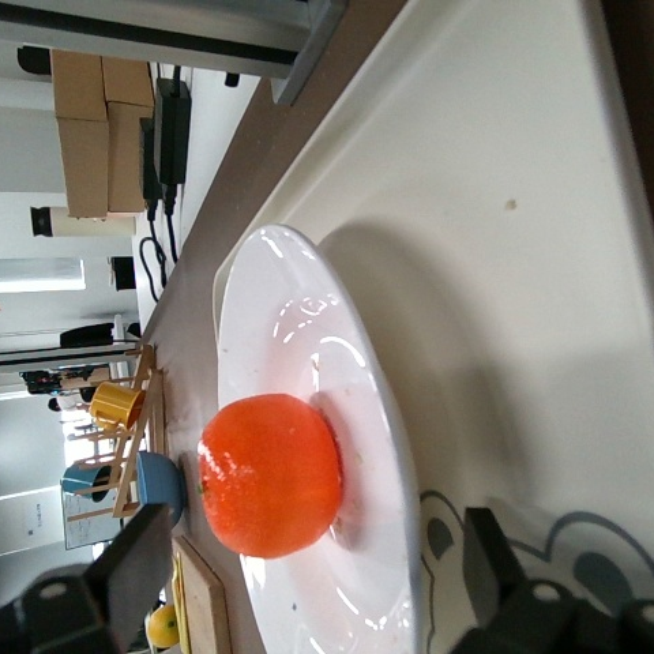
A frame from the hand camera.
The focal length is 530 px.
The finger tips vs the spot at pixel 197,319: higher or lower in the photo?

lower

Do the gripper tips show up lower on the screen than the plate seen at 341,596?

no

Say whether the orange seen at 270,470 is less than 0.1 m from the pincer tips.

yes

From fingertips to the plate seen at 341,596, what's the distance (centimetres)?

11.4 cm

